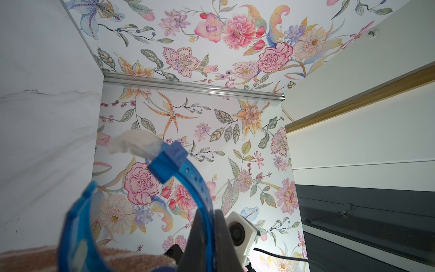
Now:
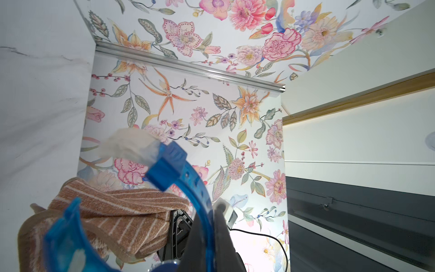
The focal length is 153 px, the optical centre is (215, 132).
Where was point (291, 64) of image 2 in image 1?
[287, 74]
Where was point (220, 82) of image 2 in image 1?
[220, 97]
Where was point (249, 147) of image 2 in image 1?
[254, 158]
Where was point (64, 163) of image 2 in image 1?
[77, 189]
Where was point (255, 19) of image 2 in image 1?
[247, 38]
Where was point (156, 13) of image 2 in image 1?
[156, 43]
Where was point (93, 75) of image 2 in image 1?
[102, 104]
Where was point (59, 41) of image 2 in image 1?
[73, 78]
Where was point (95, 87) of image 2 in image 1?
[104, 114]
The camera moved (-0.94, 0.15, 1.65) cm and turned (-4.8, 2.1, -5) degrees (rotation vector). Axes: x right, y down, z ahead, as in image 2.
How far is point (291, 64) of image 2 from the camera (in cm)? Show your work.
Match in image 1: (287, 74)
Lens distortion: small, but non-square pixels can throw off triangulation
Estimated depth ~ 73.9 cm
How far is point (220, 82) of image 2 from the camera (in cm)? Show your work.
Match in image 1: (220, 97)
Lens distortion: small
Corrected for the turn = (220, 97) rotated by (4.8, -2.1, 5) degrees = (218, 84)
Parallax in x = 218 - 220 = -2 px, too small to triangulate
Estimated depth ~ 81.0 cm
